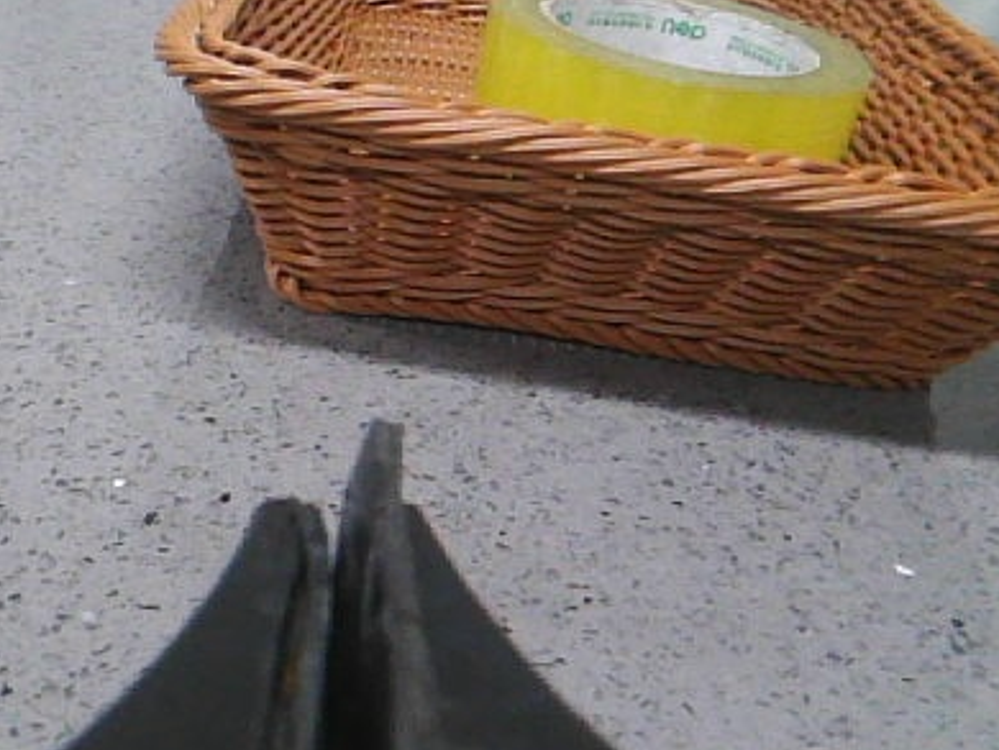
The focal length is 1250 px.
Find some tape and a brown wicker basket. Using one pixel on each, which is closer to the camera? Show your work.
Tape: at (600, 49), depth: about 33.5 cm
Brown wicker basket: at (982, 198), depth: about 26.8 cm
Compare the depths: 26.8 < 33.5
Closer to the camera: brown wicker basket
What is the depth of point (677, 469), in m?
0.277
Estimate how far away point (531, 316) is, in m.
0.313
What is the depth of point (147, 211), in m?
0.362
